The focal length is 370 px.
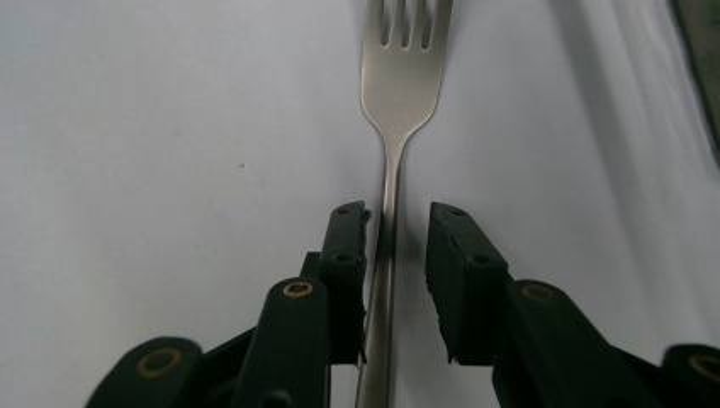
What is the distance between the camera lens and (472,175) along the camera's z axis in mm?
115

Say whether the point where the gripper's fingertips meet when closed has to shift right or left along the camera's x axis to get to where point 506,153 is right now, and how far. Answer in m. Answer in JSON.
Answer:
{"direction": "right", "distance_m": 0.037}

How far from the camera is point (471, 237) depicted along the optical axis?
0.263 feet

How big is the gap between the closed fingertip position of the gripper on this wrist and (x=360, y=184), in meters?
0.016

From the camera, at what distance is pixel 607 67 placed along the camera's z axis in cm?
11.0

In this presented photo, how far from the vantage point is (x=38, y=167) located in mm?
116

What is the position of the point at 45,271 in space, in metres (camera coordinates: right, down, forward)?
(-0.104, 0.022, 0.121)

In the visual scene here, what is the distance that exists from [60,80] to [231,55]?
0.054 m

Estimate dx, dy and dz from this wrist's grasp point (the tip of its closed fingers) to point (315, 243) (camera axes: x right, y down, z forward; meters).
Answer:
(-0.023, 0.006, 0.007)

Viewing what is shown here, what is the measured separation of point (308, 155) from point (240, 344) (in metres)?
0.063

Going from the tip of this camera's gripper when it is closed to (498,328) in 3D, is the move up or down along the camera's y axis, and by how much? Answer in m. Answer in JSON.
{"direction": "down", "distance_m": 0.018}

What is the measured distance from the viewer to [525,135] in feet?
0.372

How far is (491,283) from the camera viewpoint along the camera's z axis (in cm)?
7.1

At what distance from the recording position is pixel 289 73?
11.1 centimetres

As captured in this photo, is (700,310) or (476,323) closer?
(476,323)

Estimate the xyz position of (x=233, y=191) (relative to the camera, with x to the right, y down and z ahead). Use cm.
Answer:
(-4.0, -0.4, 11.7)

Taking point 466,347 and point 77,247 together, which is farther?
point 77,247

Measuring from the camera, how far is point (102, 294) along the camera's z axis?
0.122 m

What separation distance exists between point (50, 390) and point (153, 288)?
0.053m

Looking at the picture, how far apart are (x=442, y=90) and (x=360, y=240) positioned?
5.9 centimetres

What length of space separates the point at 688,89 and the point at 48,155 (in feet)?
0.651

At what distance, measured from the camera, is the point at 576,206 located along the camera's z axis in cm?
11.7

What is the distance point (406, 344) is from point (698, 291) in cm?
9.8

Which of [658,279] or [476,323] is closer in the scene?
[476,323]

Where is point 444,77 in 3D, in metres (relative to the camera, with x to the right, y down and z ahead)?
(0.026, -0.038, 0.111)
